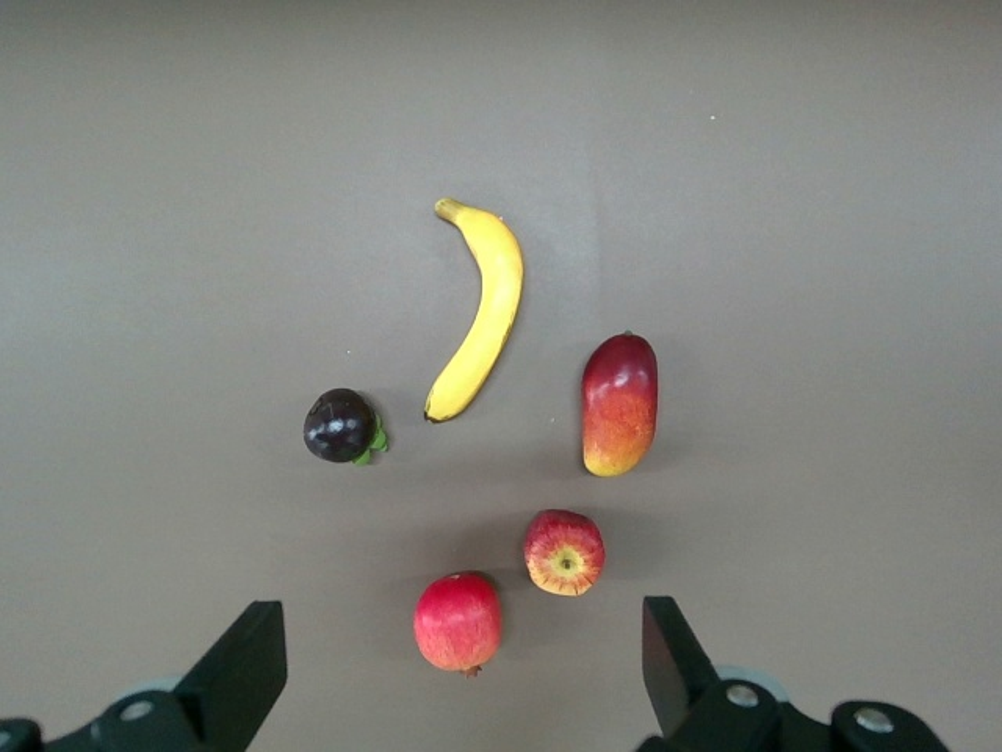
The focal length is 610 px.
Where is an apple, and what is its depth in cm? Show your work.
Position in the image: (565, 549)
Edge pixels: (523, 545), (604, 559)
Span in pixels = √((604 - 523)² + (559 - 545)²) = 82 px
Real span ≈ 6.7 cm
Depth = focal length × real span / span in pixels = 610 × 6.7 / 82 = 49.8 cm
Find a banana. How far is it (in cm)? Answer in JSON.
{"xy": [492, 243], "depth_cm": 50.2}
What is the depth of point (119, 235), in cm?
53.5
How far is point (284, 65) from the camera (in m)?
0.52
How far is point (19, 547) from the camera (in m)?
0.56
